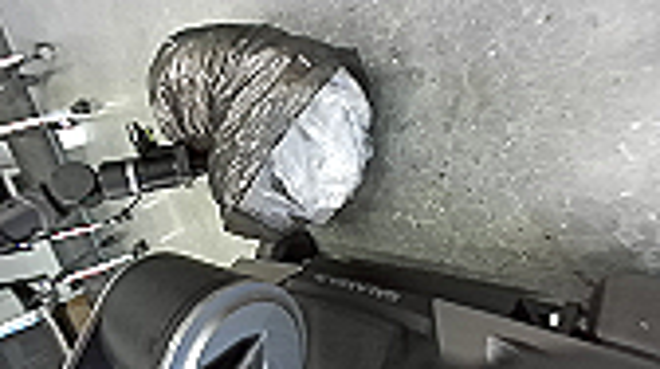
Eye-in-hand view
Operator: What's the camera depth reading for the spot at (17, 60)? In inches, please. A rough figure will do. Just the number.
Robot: 60
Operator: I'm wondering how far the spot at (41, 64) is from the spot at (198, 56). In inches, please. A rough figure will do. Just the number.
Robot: 70
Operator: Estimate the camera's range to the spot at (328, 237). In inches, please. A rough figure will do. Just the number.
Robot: 29
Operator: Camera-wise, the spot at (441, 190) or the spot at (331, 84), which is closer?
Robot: spot at (331, 84)
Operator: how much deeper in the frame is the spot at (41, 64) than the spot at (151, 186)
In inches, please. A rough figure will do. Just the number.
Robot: 45
